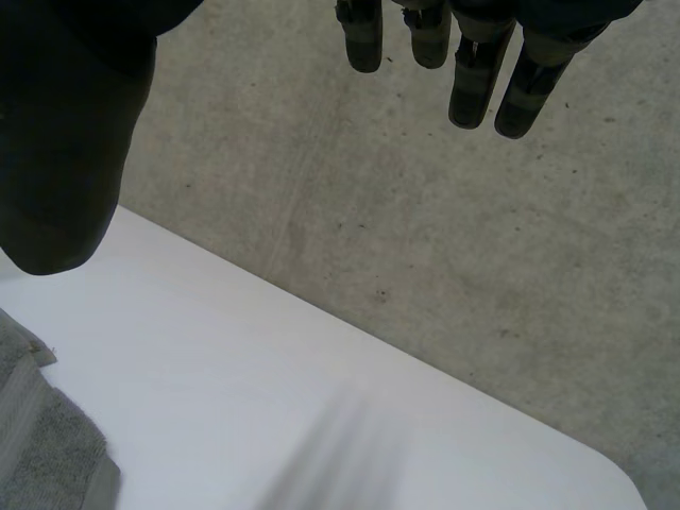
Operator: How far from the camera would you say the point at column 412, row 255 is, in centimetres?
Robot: 68.4 centimetres
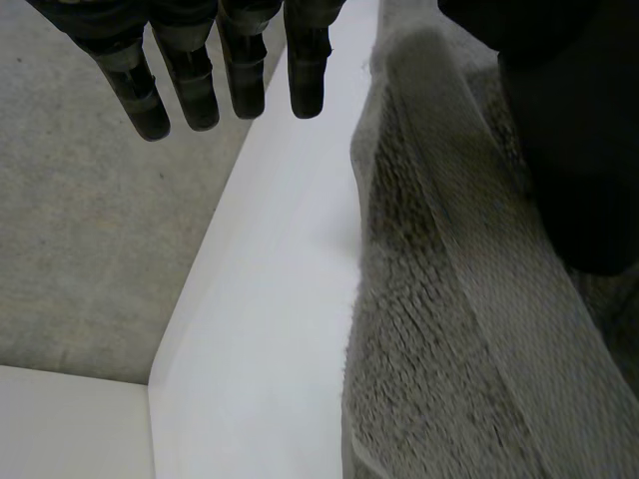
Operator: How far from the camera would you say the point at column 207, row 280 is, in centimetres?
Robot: 57.3 centimetres
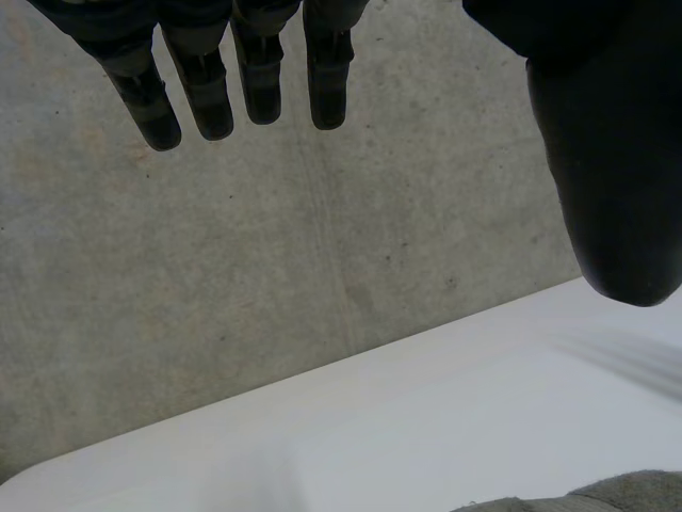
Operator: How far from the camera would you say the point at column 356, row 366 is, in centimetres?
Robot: 70.4 centimetres
